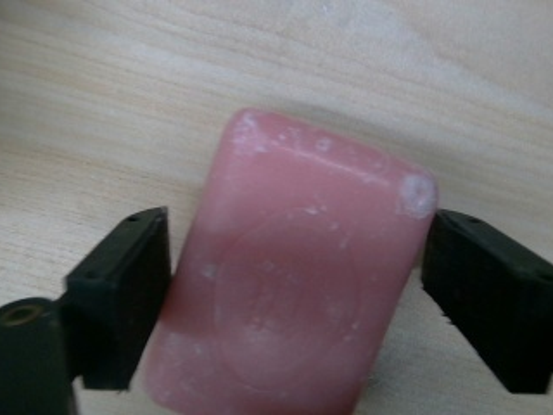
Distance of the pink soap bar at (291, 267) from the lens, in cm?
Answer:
approximately 8.5cm
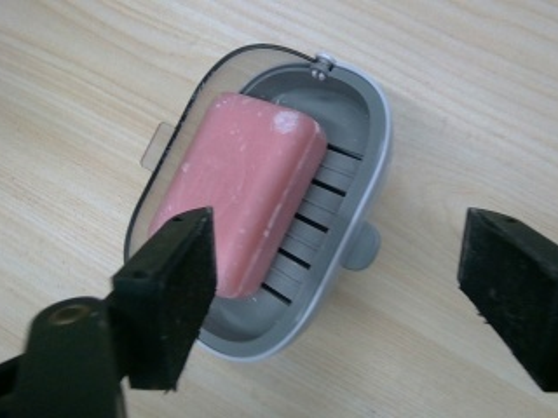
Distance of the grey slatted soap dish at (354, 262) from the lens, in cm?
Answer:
approximately 15.8cm
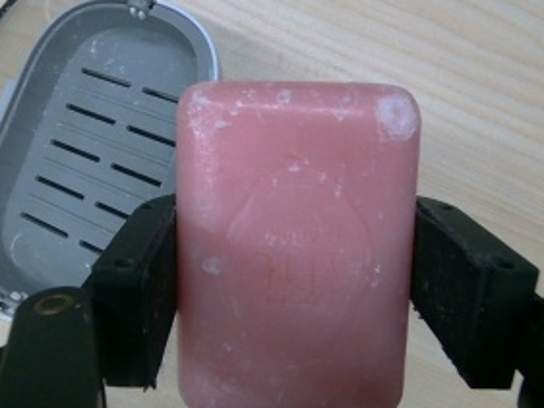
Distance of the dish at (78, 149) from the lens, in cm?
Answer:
approximately 16.6cm
